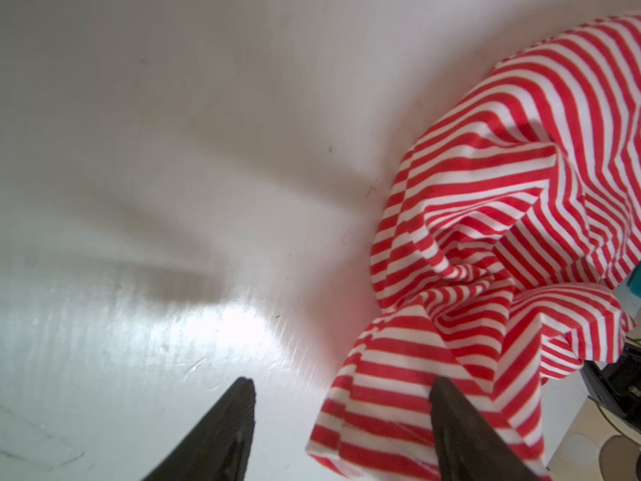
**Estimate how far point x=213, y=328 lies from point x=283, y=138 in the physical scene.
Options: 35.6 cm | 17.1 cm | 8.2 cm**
8.2 cm

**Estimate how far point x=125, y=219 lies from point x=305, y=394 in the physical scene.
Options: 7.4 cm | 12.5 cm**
12.5 cm

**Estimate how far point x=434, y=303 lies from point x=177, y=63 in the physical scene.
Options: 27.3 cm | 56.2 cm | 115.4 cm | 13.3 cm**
13.3 cm

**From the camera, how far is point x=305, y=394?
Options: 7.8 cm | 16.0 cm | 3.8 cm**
16.0 cm

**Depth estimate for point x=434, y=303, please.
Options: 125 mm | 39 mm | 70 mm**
125 mm

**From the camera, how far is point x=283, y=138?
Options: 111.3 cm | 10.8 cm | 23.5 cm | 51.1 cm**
10.8 cm

